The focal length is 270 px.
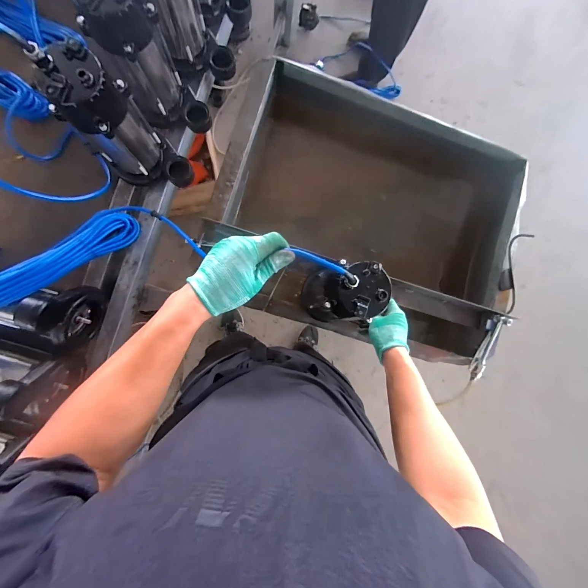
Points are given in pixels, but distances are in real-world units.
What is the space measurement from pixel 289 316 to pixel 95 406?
398 mm

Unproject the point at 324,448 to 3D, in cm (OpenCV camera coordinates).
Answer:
(3.0, 15.1, 26.0)

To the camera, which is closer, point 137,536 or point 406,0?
point 137,536

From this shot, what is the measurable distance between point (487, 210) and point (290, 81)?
63.3 centimetres

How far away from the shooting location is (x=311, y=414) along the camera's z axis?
1.023 feet

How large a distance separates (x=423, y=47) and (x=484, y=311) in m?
1.44

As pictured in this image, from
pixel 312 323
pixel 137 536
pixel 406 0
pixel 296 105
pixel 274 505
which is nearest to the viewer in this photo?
pixel 137 536

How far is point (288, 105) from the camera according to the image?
726mm

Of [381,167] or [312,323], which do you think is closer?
[312,323]

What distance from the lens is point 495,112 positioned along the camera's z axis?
4.864ft

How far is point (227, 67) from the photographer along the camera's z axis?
574 millimetres

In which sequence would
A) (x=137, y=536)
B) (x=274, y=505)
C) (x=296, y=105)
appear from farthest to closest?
1. (x=296, y=105)
2. (x=274, y=505)
3. (x=137, y=536)

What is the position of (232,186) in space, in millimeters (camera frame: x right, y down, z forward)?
(-140, -244, 611)

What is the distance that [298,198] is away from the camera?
815 mm

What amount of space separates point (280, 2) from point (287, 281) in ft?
4.40

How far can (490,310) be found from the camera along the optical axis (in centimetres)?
64.9

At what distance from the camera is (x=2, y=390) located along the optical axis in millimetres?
403

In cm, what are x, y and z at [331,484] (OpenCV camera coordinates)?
(3.1, 15.7, 22.1)

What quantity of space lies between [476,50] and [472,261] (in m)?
1.42

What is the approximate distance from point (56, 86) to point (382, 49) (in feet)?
4.79

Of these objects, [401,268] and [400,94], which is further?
[400,94]

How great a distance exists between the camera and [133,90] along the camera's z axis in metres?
0.51

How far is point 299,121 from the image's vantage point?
0.75m
